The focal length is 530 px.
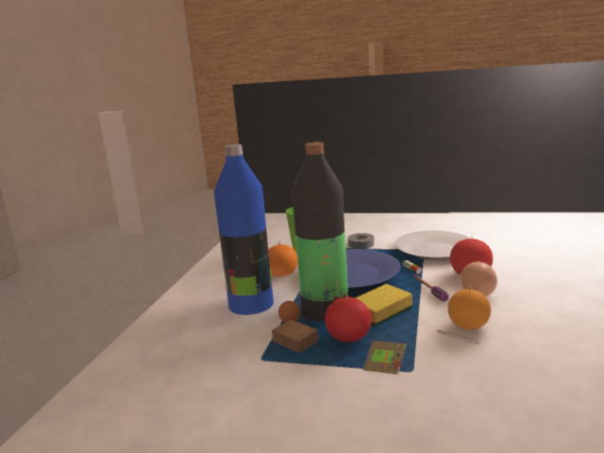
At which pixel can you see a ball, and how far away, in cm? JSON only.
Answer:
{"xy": [289, 310], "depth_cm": 92.5}

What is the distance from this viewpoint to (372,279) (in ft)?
3.57

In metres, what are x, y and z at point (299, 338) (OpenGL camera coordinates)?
(-0.004, -0.180, -0.849)

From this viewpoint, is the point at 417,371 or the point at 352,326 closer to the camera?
the point at 417,371

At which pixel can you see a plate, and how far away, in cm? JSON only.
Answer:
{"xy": [429, 243], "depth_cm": 125.8}

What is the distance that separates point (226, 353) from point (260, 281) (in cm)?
16.0

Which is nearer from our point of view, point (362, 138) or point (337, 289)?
point (337, 289)

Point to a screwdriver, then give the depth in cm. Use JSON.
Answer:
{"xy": [434, 290], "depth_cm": 99.5}

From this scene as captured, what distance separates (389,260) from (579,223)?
1.796ft

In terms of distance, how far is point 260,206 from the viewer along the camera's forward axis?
3.116 ft

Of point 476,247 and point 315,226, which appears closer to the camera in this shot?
point 315,226

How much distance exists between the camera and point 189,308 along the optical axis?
3.395ft

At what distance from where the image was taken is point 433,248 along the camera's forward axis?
1227 millimetres

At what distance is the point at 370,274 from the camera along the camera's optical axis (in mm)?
1115

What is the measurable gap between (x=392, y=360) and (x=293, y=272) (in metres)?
0.40

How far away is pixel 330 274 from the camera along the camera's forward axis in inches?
36.08

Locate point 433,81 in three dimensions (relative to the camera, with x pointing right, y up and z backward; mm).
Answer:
(345, 380, -1386)

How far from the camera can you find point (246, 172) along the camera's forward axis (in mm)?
932

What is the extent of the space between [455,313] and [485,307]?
0.159 ft

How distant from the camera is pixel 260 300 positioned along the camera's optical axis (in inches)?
38.88
